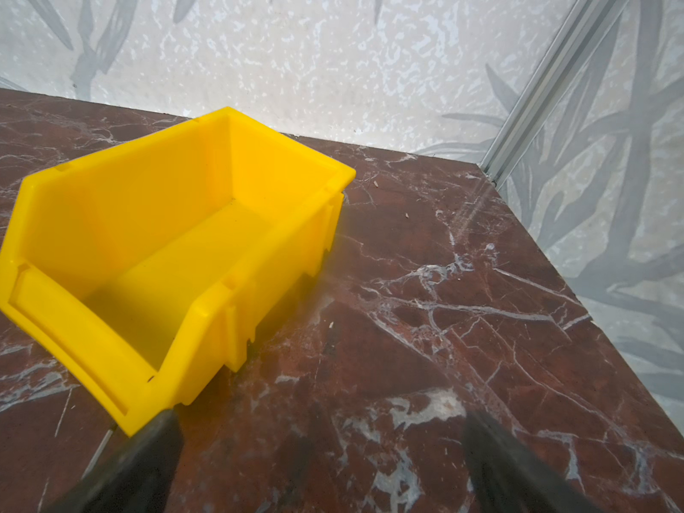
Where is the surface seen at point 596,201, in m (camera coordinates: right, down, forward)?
(0.292, -0.060, 0.355)

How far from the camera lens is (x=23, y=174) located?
0.780ft

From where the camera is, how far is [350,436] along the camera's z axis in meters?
0.17

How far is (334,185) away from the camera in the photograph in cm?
19.2

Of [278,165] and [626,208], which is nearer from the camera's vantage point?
[278,165]

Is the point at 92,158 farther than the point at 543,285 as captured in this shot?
No

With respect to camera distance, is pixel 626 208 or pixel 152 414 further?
pixel 626 208

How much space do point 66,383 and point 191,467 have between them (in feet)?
0.28

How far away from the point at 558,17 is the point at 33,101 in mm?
650

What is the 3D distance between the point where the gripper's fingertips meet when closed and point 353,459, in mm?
84

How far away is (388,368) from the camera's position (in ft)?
0.65

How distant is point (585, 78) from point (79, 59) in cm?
63.4

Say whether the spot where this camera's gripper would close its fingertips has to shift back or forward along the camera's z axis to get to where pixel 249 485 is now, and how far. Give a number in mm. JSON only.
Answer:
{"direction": "forward", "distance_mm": 45}

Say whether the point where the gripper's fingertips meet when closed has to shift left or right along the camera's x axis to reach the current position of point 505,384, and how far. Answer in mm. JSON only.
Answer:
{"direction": "right", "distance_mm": 122}

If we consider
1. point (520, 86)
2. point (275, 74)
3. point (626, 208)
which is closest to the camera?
point (626, 208)

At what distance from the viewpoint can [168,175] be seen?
0.641 ft

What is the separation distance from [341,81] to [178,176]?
29.0 cm

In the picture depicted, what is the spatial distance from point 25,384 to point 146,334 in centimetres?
5.9

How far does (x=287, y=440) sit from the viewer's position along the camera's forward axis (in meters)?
0.16

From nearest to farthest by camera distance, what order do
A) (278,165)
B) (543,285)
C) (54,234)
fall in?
1. (54,234)
2. (278,165)
3. (543,285)

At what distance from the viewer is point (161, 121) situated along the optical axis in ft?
1.14

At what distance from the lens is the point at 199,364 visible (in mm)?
133

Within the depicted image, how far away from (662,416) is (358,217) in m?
0.27

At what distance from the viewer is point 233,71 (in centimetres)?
37.6

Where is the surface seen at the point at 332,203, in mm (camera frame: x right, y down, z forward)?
(-7, -33, 190)

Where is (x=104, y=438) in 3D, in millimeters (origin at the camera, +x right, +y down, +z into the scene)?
(-120, 86, 136)

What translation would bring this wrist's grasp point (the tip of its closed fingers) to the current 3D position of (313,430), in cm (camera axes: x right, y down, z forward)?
(-1.0, 4.1, 6.8)
